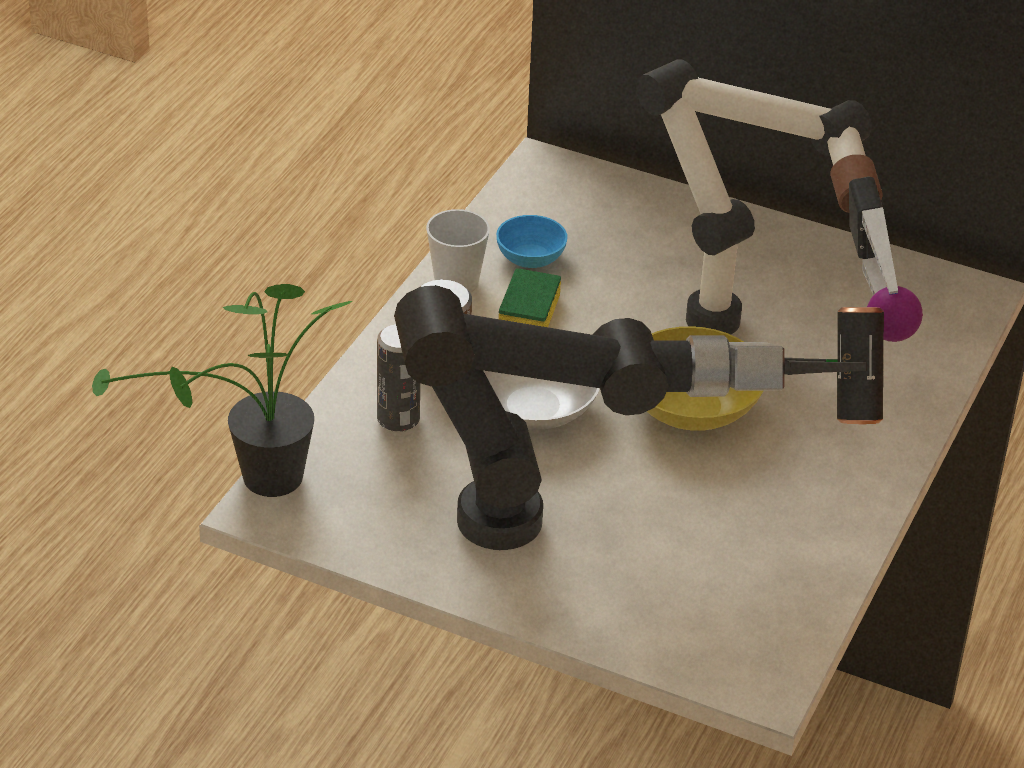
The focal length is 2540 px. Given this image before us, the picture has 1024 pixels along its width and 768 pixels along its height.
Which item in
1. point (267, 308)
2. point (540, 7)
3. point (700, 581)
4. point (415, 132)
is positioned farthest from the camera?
point (415, 132)

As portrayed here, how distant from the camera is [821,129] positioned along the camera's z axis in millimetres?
3191

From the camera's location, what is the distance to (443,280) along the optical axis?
10.444 ft

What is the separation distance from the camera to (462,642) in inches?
159.10

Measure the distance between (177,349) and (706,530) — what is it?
1798mm

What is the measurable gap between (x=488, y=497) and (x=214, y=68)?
258.0cm

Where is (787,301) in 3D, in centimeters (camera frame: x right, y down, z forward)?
(36.5, -10.9, 335.6)

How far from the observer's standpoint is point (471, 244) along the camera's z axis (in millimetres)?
3279

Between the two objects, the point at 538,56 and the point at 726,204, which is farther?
the point at 538,56

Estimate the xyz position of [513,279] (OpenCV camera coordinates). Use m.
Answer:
(0.002, -0.137, 3.318)

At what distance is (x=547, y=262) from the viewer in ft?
11.04

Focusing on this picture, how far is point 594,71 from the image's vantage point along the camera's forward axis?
11.643 ft

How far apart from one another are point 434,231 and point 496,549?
1.789ft

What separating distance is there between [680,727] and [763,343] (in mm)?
1131

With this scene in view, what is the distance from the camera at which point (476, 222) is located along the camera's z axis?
3334 mm

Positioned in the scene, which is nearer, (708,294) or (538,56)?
(708,294)

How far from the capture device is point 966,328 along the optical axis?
332.5cm
